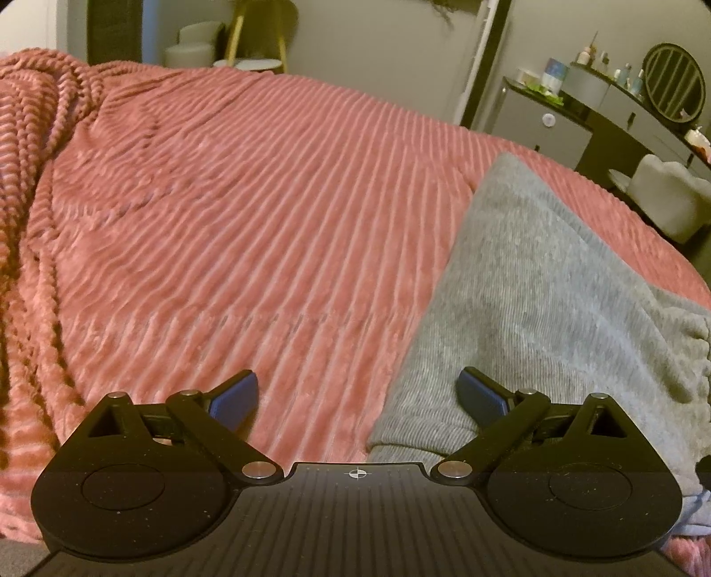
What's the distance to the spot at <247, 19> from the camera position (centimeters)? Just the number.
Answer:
137.2
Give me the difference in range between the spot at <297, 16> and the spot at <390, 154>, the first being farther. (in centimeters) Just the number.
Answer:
102.9
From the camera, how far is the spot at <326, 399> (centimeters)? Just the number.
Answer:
17.5
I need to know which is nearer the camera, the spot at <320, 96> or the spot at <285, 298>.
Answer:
spot at <285, 298>
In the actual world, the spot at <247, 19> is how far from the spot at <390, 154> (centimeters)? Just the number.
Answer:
191.3
